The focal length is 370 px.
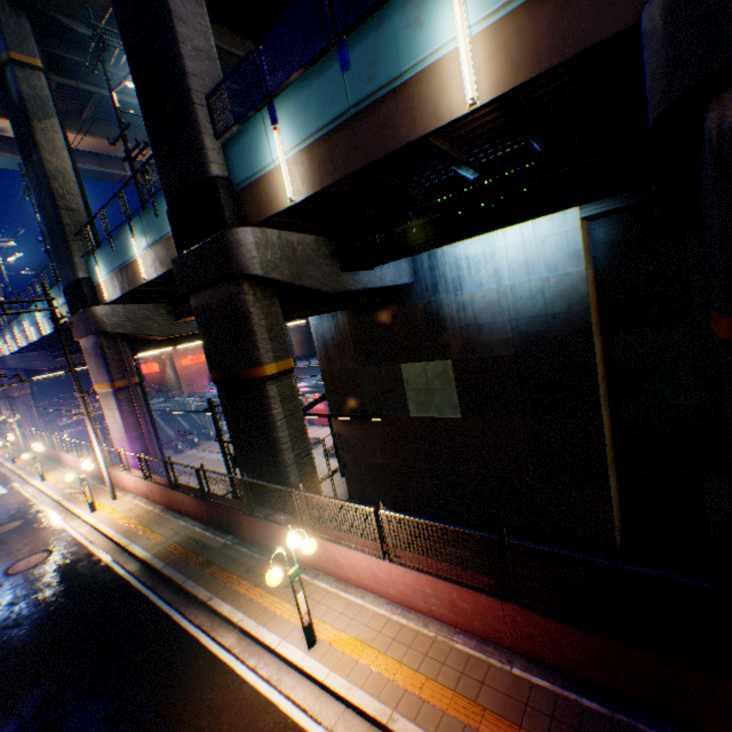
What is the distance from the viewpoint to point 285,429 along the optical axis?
40.0ft

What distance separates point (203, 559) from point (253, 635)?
3.84m

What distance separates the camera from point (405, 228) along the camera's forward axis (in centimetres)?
1145

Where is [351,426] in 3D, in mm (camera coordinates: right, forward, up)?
(-909, 23266, -3817)

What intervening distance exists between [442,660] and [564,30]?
1049 cm

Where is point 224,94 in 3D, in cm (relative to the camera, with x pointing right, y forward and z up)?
(-434, 1125, 835)

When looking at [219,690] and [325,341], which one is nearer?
[219,690]

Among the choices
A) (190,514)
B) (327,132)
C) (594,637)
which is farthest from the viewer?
(190,514)

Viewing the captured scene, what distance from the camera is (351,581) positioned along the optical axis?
852cm

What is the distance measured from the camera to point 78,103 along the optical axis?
1033 inches

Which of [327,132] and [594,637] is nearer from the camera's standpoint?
[594,637]

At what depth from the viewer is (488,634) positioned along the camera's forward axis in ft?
21.2

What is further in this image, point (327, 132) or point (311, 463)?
point (311, 463)

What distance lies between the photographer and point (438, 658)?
642 centimetres

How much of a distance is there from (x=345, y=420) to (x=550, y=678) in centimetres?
1828

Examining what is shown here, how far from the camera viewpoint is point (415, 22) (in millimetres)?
6906

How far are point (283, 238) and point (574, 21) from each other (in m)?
8.64

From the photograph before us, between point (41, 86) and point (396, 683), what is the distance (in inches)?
1148

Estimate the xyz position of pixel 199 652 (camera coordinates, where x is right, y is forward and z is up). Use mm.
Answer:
(-3561, 7832, -6131)

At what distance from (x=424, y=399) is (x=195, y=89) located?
15456 millimetres

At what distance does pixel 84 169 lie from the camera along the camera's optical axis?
1262 inches

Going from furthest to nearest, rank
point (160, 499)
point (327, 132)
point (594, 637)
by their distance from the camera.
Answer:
point (160, 499), point (327, 132), point (594, 637)

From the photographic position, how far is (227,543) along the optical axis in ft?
37.3
